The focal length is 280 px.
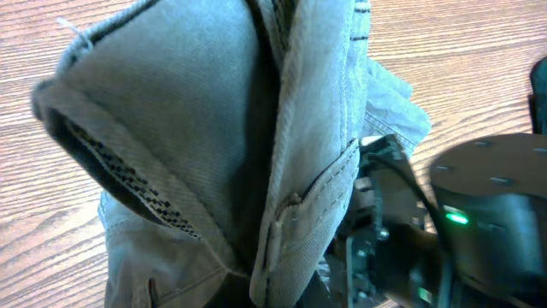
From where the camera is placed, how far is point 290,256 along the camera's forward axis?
0.069 metres

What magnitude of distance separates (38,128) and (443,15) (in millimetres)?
501

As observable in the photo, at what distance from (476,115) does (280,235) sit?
1.381ft

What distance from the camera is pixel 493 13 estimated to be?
0.394m

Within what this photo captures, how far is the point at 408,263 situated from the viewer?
7.11 inches

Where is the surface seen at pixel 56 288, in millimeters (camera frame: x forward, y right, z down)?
(264, -209, 128)

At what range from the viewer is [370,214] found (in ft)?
0.658

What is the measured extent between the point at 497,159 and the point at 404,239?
3.46 inches

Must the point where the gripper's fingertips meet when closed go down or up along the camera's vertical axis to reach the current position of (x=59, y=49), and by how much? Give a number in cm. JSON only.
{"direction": "up", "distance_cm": 14.0}

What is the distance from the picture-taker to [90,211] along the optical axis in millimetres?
273

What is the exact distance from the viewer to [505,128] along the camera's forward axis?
15.19 inches

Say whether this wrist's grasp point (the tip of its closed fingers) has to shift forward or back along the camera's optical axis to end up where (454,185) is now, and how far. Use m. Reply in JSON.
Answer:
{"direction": "forward", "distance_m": 0.029}

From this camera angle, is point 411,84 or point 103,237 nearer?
point 103,237

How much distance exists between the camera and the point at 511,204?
108mm

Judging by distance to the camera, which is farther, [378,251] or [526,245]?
[378,251]

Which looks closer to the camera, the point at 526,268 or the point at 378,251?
the point at 526,268

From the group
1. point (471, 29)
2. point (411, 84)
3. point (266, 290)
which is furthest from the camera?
point (471, 29)

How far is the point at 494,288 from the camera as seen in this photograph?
0.127 metres

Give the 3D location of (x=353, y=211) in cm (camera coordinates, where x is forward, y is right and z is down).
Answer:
(19.9, 5.7, 4.1)

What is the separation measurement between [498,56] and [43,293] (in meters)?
0.617

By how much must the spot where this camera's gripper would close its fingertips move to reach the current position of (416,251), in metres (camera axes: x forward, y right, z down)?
(0.086, 0.095, 0.030)

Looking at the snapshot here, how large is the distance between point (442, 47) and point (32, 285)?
0.540 m

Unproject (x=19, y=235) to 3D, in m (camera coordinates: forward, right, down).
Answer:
(0.260, -0.241, 0.076)

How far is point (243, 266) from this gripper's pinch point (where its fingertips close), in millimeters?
25

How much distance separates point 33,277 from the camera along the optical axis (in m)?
0.260

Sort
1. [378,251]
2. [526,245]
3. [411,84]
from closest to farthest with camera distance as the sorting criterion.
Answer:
[526,245] → [378,251] → [411,84]

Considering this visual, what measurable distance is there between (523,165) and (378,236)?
10.6cm
